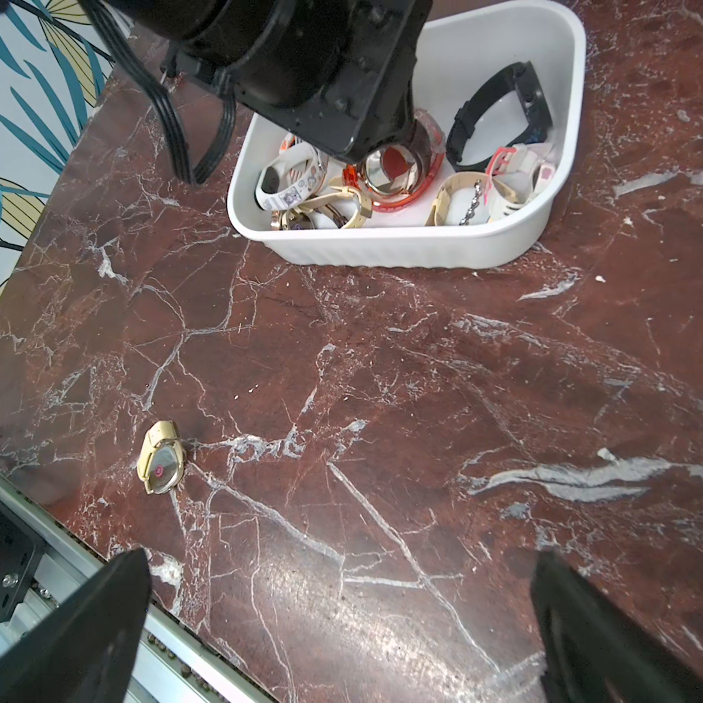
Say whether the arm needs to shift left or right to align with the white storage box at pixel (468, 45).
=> right
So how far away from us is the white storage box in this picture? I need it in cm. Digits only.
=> 28.7
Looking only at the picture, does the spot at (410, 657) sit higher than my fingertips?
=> no
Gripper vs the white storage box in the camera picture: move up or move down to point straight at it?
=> up
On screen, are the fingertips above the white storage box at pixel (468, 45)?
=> no
